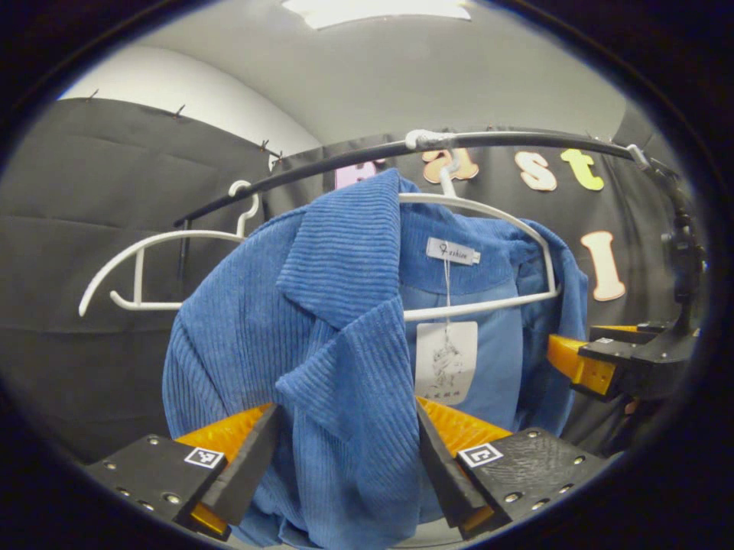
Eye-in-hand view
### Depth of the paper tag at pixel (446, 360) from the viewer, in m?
about 0.179 m

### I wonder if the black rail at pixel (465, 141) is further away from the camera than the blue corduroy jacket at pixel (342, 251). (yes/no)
yes

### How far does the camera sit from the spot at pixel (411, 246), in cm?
about 18.3 cm

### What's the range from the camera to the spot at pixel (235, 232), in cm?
about 97.2 cm

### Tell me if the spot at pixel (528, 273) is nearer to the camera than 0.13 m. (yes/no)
no

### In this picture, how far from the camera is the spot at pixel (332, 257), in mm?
about 135 mm

